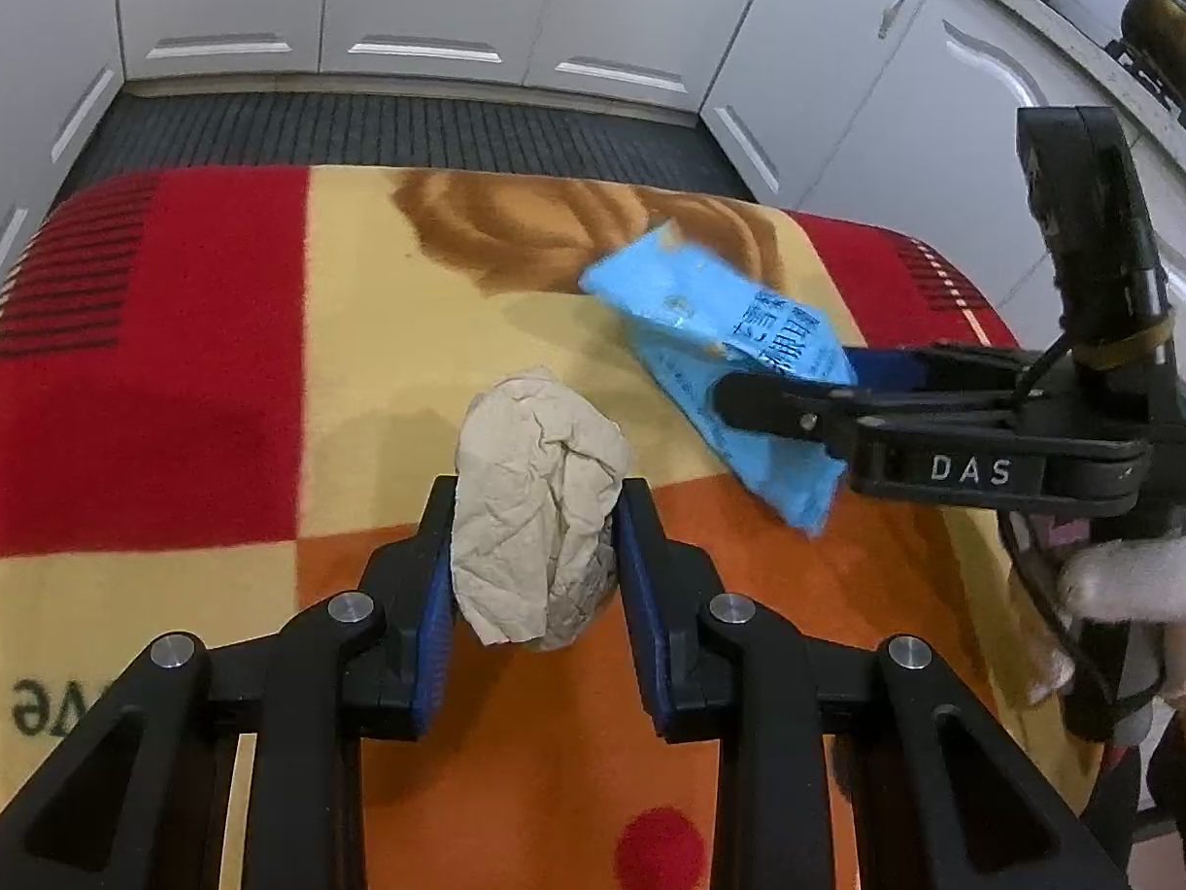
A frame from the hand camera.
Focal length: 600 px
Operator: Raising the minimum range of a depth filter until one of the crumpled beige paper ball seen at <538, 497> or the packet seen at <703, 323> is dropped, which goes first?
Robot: the crumpled beige paper ball
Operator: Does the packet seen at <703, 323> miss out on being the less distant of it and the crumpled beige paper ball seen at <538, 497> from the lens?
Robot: yes
